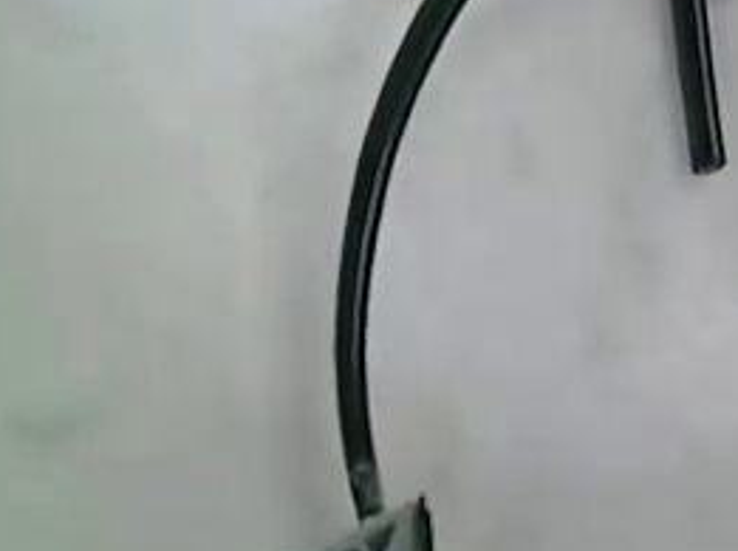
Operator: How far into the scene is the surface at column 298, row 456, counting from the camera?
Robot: ~6.2 in
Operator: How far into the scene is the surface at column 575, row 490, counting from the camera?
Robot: ~5.8 in
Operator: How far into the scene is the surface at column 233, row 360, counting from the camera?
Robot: ~6.4 in
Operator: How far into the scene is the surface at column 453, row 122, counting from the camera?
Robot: ~6.1 in
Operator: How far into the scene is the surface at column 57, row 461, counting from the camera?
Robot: ~6.6 in
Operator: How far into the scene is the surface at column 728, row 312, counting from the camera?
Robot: ~5.7 in
